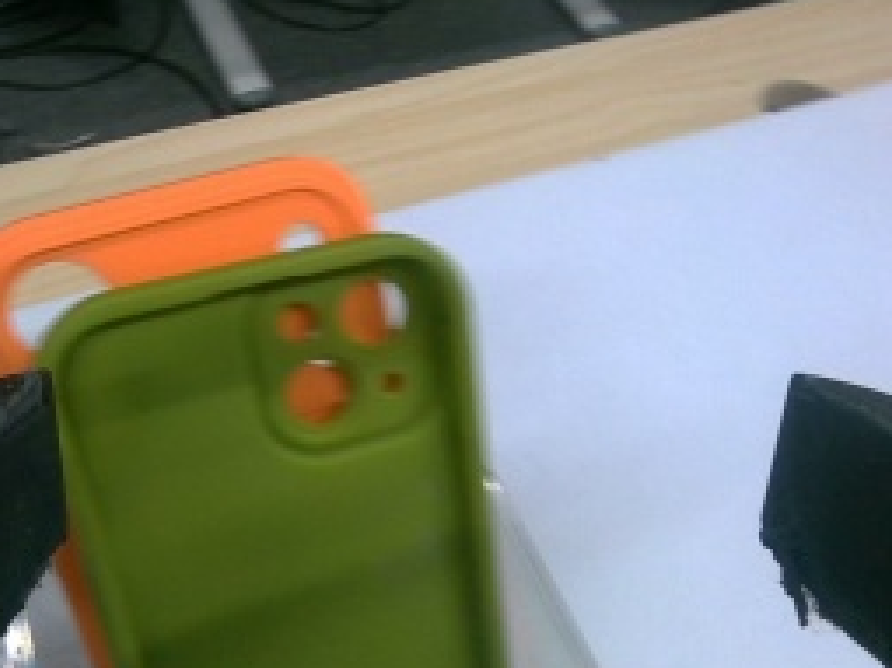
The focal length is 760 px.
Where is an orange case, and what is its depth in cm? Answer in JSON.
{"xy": [215, 222], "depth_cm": 13.8}
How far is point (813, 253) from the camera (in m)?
0.31
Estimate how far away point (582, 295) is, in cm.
28.6
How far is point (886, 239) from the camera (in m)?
0.31
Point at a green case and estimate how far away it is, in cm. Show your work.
Position in the image: (281, 512)
Opposite edges: (83, 546), (486, 498)
Apparent size = sqrt((486 - 83)^2 + (546 - 498)^2) = 406 px
True size: about 7.7 cm
Distance = focal length * true size / apparent size = 760 * 7.7 / 406 = 14.4 cm
